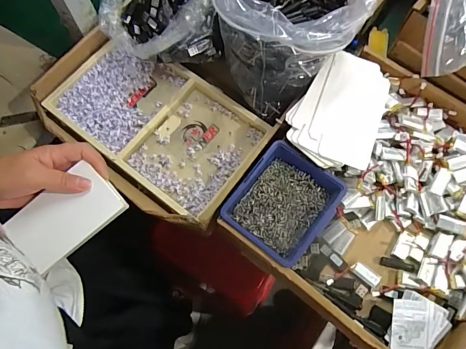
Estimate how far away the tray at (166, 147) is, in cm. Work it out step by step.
Edge pixels: (82, 64), (238, 180)
Actual size ≈ 31.0 cm
Size in the image = √((238 − 82)² + (180 − 64)²) = 194 px
Focal length ≈ 360 px
Distance from the camera = focal length × actual size ÷ size in the image = 360 × 31.0 ÷ 194 = 57.5 cm
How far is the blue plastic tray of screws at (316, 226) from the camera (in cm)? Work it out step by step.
Edge pixels: (314, 165), (253, 243)
Actual size ≈ 14.1 cm
Size in the image = √((314 − 253)² + (243 − 165)²) = 99 px
Distance from the camera = focal length × actual size ÷ size in the image = 360 × 14.1 ÷ 99 = 51.3 cm
